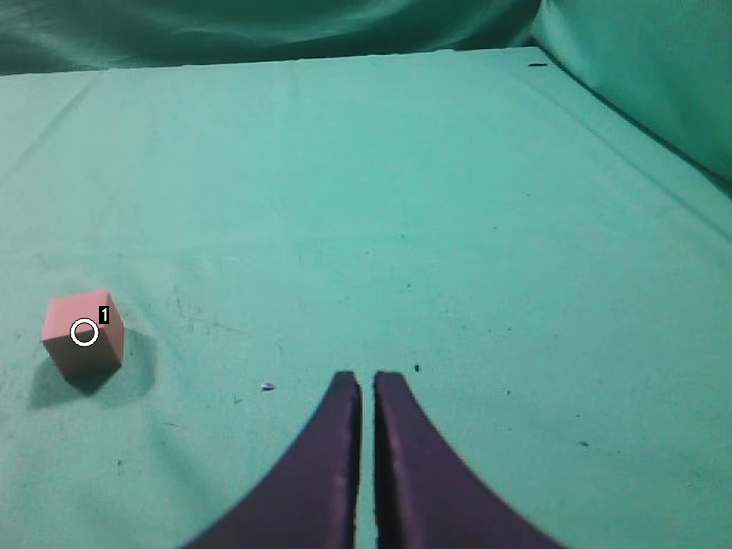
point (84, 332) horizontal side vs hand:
left
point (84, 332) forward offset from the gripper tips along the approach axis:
14.6 cm
